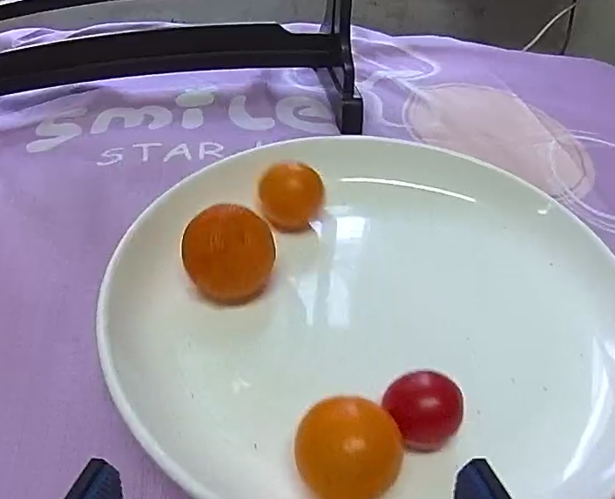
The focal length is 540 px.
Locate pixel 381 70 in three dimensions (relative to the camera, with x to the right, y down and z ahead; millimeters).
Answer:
(71, -173, 491)

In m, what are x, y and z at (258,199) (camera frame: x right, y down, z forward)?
(-0.027, -0.028, 0.294)

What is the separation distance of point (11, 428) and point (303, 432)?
12.6 centimetres

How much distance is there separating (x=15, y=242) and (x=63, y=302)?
2.49 inches

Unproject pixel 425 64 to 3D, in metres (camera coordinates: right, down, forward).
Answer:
(0.116, -0.186, 0.504)

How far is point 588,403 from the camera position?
0.692ft

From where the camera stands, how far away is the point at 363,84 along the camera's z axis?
1.531 ft

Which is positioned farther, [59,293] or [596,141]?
[596,141]

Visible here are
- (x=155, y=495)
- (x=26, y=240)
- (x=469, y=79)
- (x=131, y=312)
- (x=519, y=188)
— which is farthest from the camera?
(x=469, y=79)

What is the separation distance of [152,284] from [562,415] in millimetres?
195

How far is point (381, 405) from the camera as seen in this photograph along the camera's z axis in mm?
193

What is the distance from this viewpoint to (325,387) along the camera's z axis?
0.716 ft

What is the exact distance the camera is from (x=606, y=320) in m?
0.238

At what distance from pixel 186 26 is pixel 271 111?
4.13 inches

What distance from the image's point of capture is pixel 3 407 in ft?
0.650

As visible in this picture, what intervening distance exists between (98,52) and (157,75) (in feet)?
0.206

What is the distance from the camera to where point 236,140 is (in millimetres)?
366

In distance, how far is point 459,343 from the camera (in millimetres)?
240

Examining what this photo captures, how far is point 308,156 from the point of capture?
0.316m

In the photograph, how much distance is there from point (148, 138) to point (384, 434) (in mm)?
279

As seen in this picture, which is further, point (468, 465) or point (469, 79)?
point (469, 79)

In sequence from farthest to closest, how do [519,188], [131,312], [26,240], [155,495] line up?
[519,188], [26,240], [131,312], [155,495]
